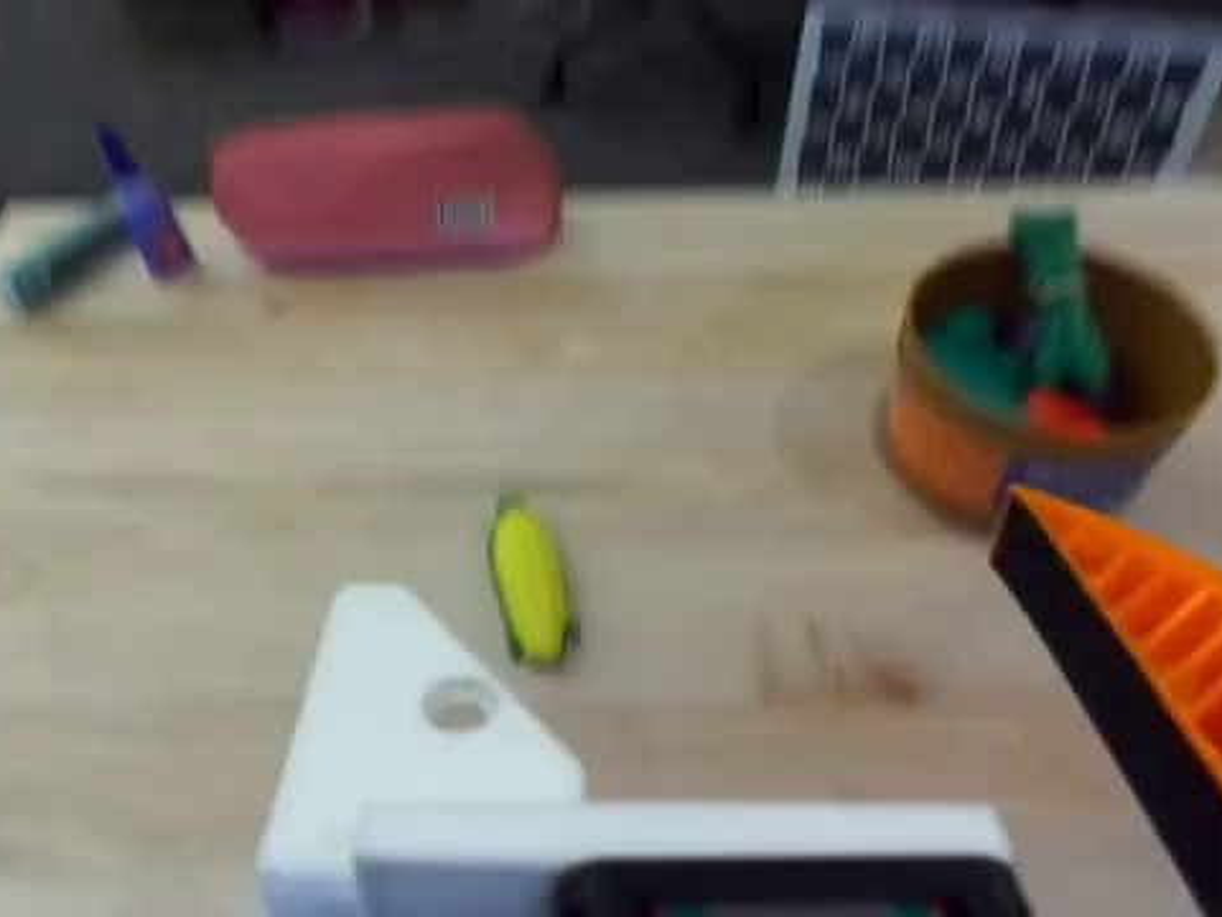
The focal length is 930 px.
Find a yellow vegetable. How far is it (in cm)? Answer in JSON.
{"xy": [525, 569], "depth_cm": 44.2}
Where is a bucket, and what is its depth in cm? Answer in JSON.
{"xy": [963, 449], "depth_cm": 43.7}
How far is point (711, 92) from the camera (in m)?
2.570
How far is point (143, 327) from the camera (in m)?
0.628
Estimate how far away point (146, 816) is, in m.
0.414
